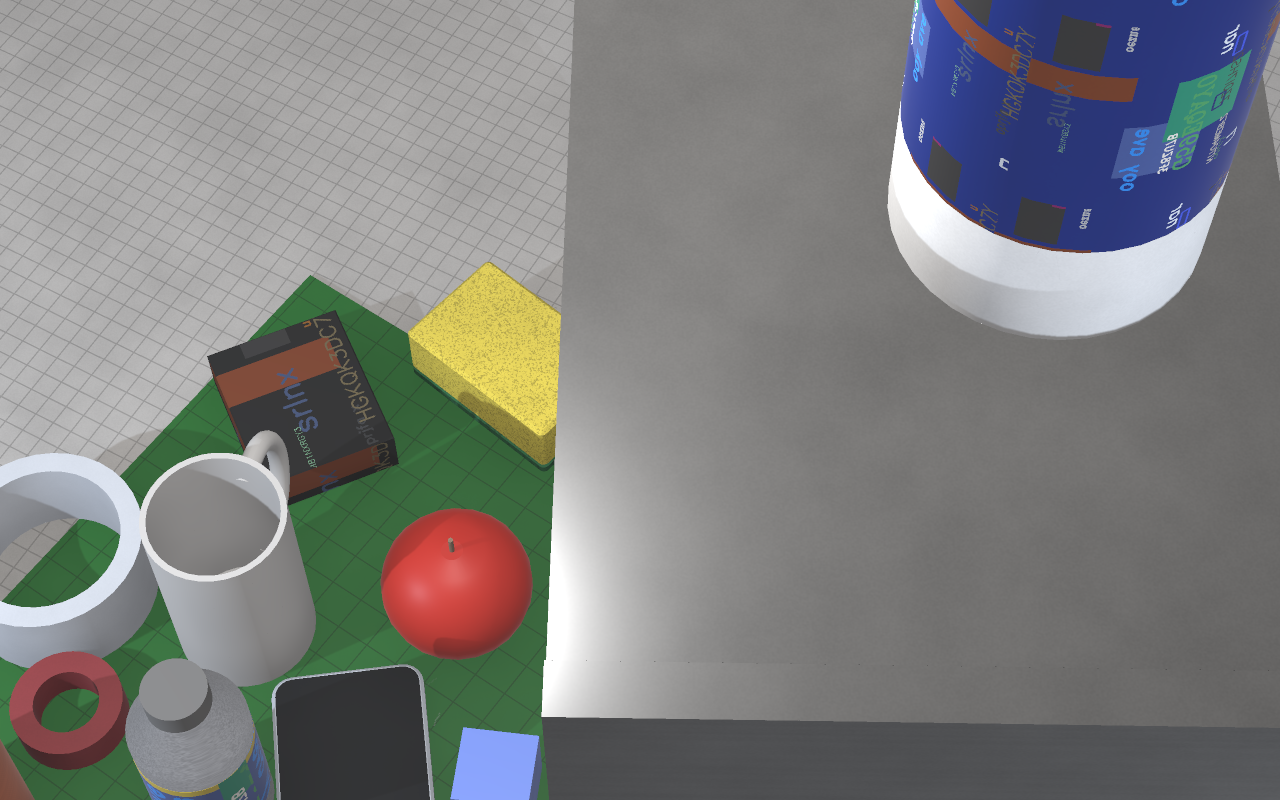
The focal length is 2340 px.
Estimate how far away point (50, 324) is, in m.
1.275
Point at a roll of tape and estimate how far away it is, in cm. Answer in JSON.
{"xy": [110, 596], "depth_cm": 113.1}
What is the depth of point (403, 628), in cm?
112.8
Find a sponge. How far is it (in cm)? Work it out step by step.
Position in the image: (495, 359)
Edge pixels: (468, 414), (551, 307)
Span in pixels = √((551 − 468)² + (414 − 307)²) = 135 px
Real span ≈ 7.1 cm
Depth = focal length × real span / span in pixels = 2340 × 7.1 / 135 = 123.1 cm
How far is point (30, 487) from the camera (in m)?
1.175
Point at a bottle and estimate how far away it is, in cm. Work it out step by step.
Position in the image: (195, 737)
Edge pixels: (125, 728), (255, 728)
Span in pixels = 255 − 125 = 130 px
Real span ≈ 5.7 cm
Depth = focal length × real span / span in pixels = 2340 × 5.7 / 130 = 102.6 cm
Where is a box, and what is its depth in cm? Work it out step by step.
Position in the image: (307, 404)
Edge pixels: (273, 332), (335, 487)
Span in pixels = √((335 − 273)² + (487 − 332)²) = 167 px
Real span ≈ 9.2 cm
Depth = focal length × real span / span in pixels = 2340 × 9.2 / 167 = 128.9 cm
